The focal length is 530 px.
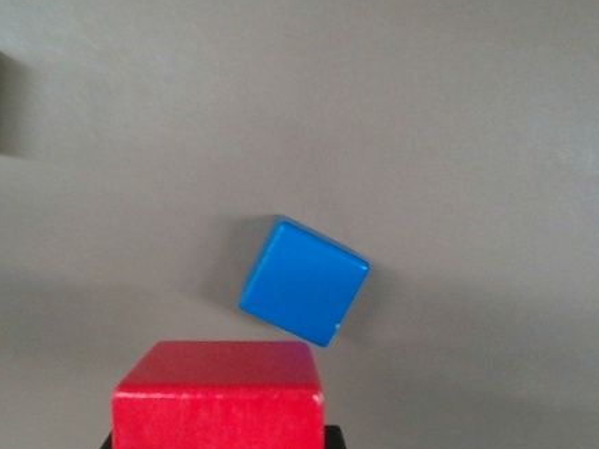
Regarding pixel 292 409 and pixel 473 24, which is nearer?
pixel 292 409

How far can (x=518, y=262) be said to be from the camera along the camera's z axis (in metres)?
0.32

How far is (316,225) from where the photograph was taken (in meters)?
0.31

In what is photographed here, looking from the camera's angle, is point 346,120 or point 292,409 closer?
point 292,409

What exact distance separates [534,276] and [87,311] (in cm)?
26.5

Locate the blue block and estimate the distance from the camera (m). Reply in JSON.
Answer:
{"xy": [305, 283], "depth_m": 0.264}

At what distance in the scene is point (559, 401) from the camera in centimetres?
32.7

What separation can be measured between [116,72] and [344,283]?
0.17 m

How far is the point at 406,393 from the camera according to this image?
1.054ft

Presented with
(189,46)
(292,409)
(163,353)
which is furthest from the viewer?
(189,46)

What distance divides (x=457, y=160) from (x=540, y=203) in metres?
0.06

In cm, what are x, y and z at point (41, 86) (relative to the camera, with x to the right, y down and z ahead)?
(-14.4, -7.7, 29.4)

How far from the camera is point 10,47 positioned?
0.955 ft

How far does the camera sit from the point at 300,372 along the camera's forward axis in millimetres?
136

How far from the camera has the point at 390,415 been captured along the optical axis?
1.056 ft

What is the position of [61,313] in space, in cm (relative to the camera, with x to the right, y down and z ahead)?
(-14.2, 5.3, 30.6)

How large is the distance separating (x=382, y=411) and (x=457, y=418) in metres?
0.05

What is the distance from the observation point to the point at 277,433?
122 millimetres
